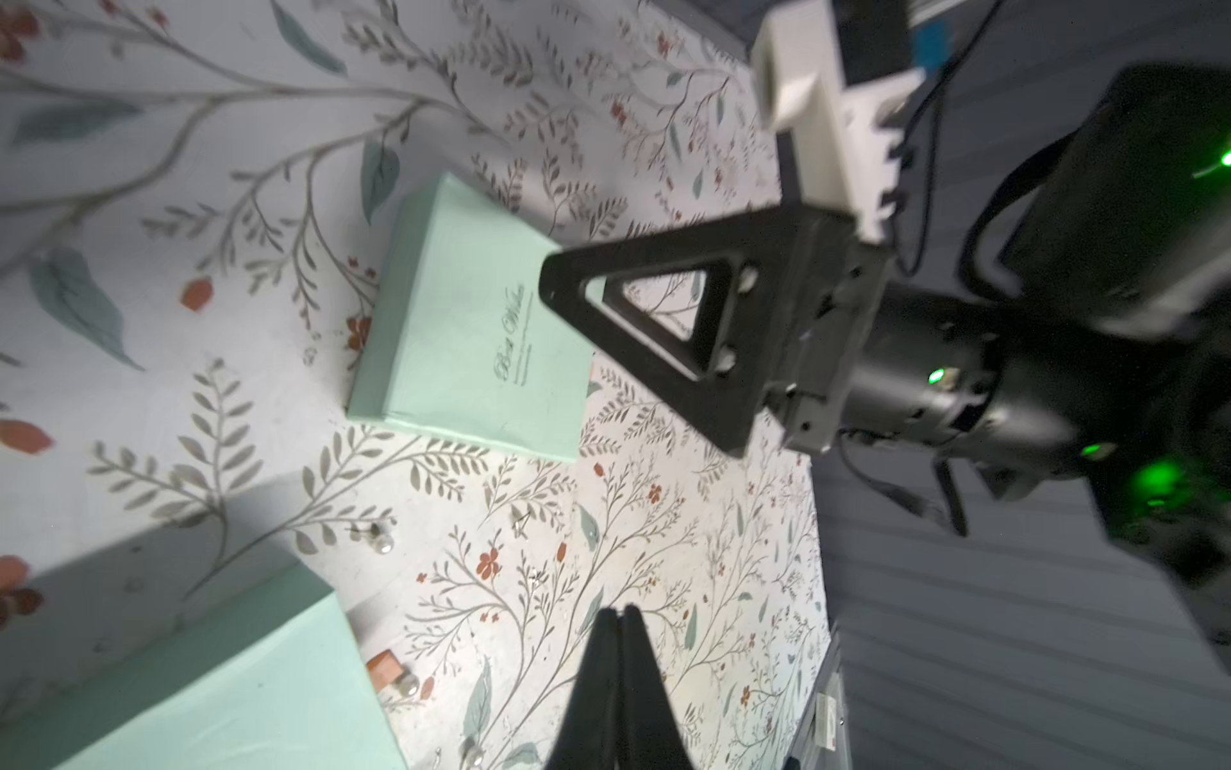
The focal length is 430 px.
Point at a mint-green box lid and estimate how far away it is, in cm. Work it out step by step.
Pixel: (472, 367)
Edge pixels: (461, 440), (507, 212)
Size in pixels = √((507 − 461)² + (440 − 212)²) = 233 px
Physical size ≈ 8.5 cm
Depth = focal length × physical size / size in pixels = 430 × 8.5 / 233 = 15.7 cm
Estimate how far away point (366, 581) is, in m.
0.169
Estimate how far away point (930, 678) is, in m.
0.594
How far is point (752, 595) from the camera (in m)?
0.436
